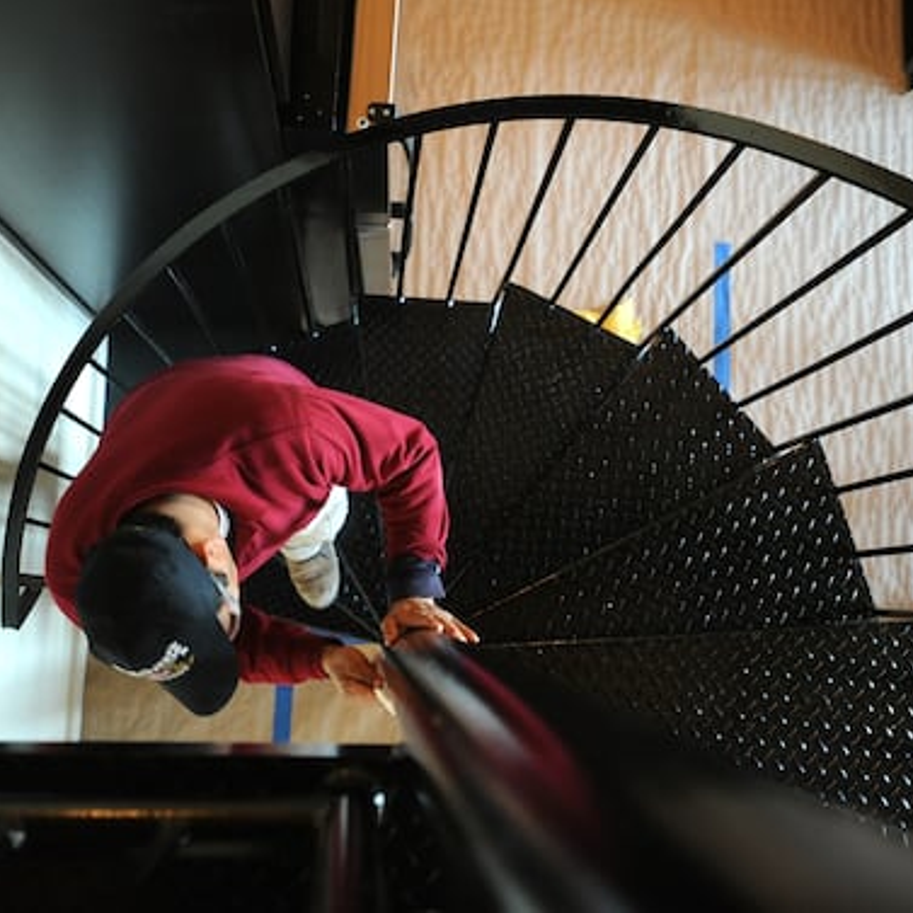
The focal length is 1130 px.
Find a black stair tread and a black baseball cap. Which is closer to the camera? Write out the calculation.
Black stair tread: at (773, 703), depth ≈ 181.0 cm
Black baseball cap: at (158, 616), depth ≈ 127.1 cm
Compare the depths: 127.1 < 181.0
Answer: black baseball cap
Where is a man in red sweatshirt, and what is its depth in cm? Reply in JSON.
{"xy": [236, 517], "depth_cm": 153.0}
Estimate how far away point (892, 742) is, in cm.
179.3
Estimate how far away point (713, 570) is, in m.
1.939
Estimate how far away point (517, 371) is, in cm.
215.4
